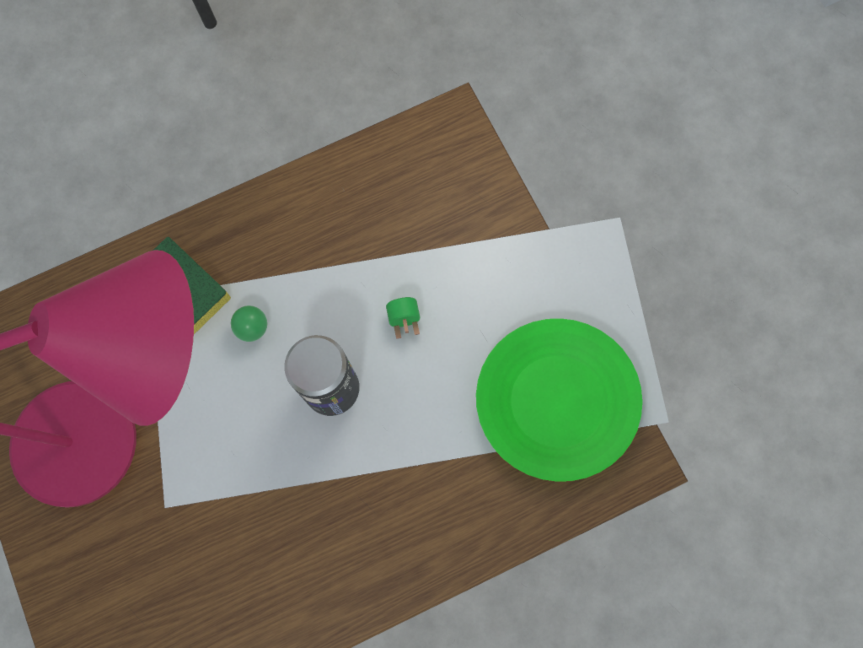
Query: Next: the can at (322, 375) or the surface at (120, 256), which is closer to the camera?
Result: The can at (322, 375).
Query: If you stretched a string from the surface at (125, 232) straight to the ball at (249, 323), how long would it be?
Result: 882 mm.
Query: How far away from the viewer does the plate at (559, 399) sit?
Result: 1076 mm.
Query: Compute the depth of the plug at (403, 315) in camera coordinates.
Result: 1074 mm.
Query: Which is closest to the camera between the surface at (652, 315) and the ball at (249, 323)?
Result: The ball at (249, 323).
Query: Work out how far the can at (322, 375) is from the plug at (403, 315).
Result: 143 mm.
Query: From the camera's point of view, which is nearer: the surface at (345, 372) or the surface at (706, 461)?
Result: The surface at (345, 372).
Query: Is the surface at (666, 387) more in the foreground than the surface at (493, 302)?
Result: No.
